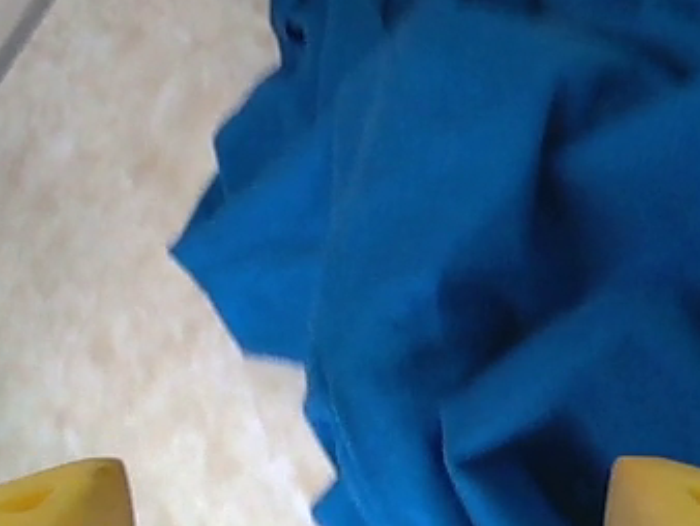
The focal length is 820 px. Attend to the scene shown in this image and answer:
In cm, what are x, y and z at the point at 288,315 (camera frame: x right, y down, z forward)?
(-2.3, 1.9, 31.3)

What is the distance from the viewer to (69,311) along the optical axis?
460mm

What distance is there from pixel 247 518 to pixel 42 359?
191 mm

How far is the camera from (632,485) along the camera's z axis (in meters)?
0.088

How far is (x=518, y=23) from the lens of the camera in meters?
0.217

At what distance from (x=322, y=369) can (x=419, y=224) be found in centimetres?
4.3

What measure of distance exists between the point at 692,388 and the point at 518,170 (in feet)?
0.205

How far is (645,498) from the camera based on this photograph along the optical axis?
0.084 m

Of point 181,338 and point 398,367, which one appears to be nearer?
point 398,367

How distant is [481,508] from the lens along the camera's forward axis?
171 mm

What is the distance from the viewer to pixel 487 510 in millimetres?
170

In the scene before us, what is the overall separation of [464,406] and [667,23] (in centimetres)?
14.2

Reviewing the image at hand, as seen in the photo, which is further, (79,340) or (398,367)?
(79,340)

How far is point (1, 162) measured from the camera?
0.595 metres

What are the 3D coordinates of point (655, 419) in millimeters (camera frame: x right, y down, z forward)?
(60, 31, 162)

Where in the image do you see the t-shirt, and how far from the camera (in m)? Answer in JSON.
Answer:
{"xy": [696, 247], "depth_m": 0.181}

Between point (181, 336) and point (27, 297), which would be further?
point (27, 297)

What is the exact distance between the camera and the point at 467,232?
19.4cm
